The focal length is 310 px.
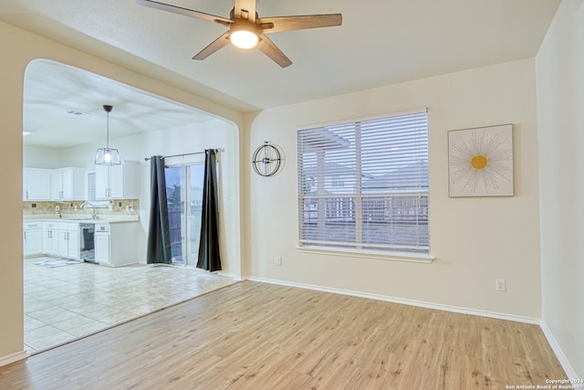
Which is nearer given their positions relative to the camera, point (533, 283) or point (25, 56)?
point (25, 56)

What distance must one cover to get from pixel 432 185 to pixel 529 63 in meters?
1.50

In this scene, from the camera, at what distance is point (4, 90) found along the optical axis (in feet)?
7.80

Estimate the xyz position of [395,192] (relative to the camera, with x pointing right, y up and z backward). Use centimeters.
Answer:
(128, 3, -376)

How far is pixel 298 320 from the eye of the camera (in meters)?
3.24

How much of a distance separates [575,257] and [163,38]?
3546 millimetres

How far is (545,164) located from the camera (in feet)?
9.15

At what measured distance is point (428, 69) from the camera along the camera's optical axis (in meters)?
3.33

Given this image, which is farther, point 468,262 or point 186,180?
point 186,180

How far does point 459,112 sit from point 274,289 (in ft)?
10.6

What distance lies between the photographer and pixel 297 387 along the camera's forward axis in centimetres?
208

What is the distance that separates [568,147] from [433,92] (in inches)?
63.6

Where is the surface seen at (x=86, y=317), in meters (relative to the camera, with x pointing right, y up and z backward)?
(-2.26, -1.34, -3.35)

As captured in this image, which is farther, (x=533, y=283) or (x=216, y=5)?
(x=533, y=283)

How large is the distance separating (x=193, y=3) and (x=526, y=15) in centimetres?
250

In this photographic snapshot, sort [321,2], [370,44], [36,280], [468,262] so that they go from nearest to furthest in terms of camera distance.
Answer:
[321,2]
[370,44]
[468,262]
[36,280]

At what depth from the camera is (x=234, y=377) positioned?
2.21 m

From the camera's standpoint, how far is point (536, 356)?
2428 mm

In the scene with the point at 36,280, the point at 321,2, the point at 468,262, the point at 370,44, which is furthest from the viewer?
the point at 36,280

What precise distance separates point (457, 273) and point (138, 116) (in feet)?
16.9

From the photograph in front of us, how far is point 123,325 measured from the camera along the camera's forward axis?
3.15 metres

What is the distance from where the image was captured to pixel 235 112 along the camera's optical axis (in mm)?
4809

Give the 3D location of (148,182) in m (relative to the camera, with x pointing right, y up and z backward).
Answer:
(-2.98, 0.27, -6.33)
